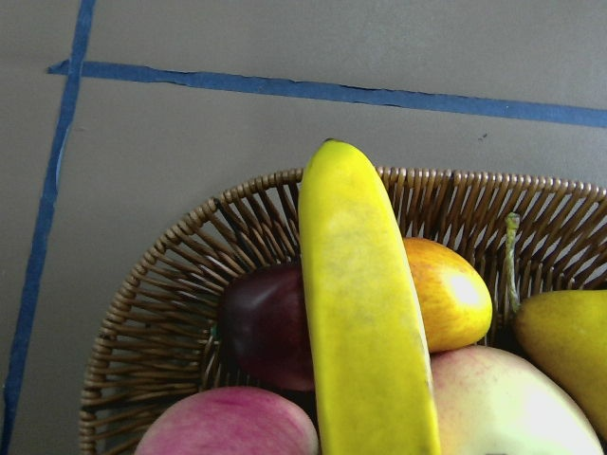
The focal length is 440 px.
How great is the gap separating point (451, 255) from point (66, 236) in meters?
0.21

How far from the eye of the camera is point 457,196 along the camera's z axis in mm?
201

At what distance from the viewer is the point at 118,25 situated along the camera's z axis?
0.871 feet

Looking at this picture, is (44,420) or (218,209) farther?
(44,420)

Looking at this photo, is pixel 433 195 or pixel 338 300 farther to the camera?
pixel 433 195

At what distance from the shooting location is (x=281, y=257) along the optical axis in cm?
22.9

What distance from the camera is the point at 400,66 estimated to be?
0.25 m

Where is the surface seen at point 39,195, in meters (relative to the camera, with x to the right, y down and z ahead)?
(-0.156, -0.018, 0.258)

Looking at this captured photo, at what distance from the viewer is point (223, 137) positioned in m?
0.25

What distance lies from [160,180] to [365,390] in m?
0.17

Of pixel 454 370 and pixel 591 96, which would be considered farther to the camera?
pixel 591 96

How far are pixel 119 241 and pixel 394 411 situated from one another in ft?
0.60

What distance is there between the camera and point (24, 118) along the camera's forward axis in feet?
0.86

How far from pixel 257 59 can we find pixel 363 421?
20.5cm

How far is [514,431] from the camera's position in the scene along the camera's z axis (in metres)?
0.15

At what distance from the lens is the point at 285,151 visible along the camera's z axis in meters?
0.25

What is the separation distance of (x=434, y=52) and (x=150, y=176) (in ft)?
0.59

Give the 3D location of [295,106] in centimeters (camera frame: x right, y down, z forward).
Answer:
(-0.5, -6.9, 25.3)

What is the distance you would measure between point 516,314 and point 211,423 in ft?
0.47

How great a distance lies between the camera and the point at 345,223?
0.515 feet

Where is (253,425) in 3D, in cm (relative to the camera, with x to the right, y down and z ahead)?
(-1.9, 7.6, 16.7)

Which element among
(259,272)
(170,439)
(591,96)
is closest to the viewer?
(170,439)

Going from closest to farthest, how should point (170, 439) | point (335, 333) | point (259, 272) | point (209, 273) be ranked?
point (335, 333), point (170, 439), point (259, 272), point (209, 273)
